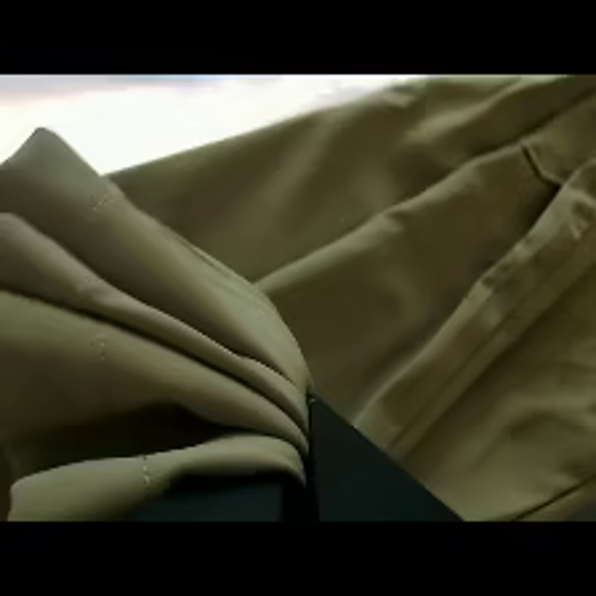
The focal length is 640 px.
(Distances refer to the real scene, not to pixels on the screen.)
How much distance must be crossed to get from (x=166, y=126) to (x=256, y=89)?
5.4cm

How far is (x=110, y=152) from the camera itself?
29.6cm

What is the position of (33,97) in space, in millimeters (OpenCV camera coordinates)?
(-112, -97, 293)

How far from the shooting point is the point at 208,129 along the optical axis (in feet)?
1.042

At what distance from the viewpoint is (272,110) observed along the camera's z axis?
0.331 metres

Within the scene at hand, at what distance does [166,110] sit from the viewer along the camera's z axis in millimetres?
313

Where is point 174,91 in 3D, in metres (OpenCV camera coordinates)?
(-0.052, -0.108, 0.317)

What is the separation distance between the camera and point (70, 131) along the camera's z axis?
0.293 m

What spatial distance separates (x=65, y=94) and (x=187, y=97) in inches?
2.29

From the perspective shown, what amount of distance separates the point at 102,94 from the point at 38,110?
0.102 feet

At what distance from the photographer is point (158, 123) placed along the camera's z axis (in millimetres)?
310

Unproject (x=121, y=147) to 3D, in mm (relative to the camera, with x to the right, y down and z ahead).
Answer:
(-73, -76, 299)

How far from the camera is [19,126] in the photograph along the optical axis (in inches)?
11.22

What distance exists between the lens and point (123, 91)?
0.309m

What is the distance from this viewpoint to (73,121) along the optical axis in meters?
0.296
